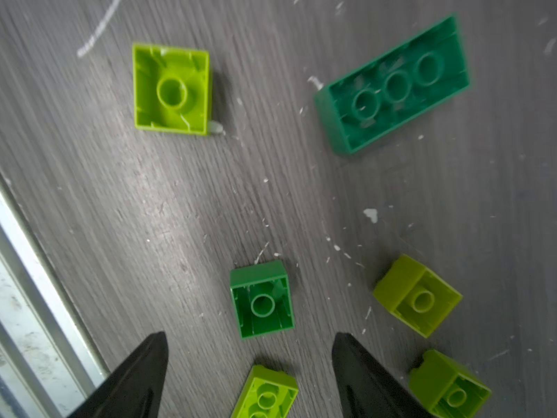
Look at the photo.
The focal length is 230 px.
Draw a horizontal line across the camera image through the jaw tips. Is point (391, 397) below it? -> Yes.
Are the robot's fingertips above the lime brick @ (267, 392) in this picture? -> Yes.
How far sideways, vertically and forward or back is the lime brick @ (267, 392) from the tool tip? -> 0.7 centimeters right / 8.0 centimeters down / 2.5 centimeters forward.
